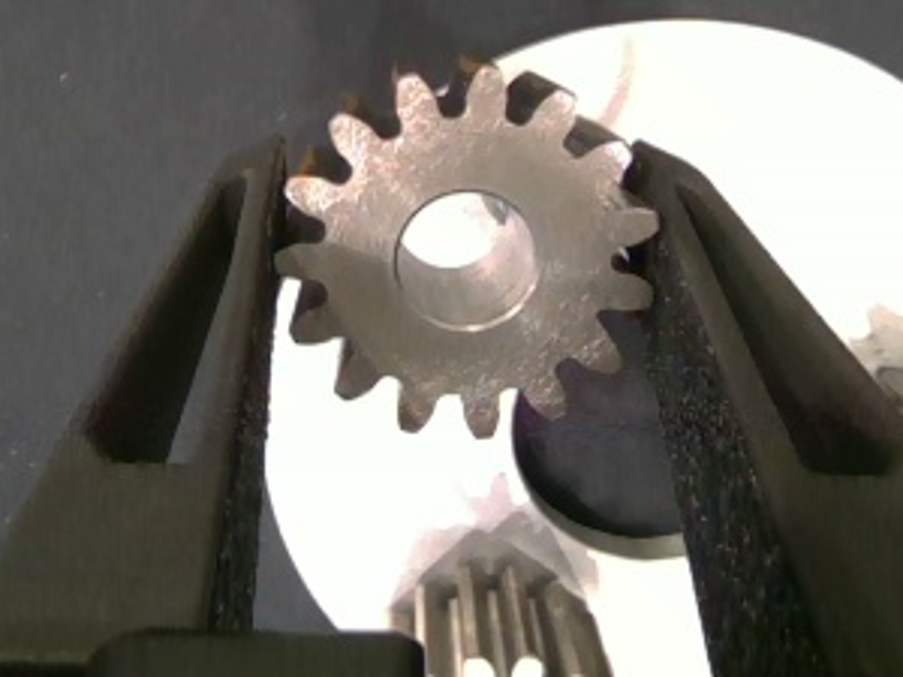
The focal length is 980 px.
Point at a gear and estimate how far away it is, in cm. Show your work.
Location: (462, 323)
Edge pixels: (453, 393), (482, 63)
Size in pixels = √((482 − 453)² + (393 − 63)²) = 331 px
Real size ≈ 3.8 cm
Distance = focal length × real size / size in pixels = 980 × 3.8 / 331 = 11.3 cm
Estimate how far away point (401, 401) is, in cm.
11.2
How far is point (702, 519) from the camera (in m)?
0.09
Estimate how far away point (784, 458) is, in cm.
7.8
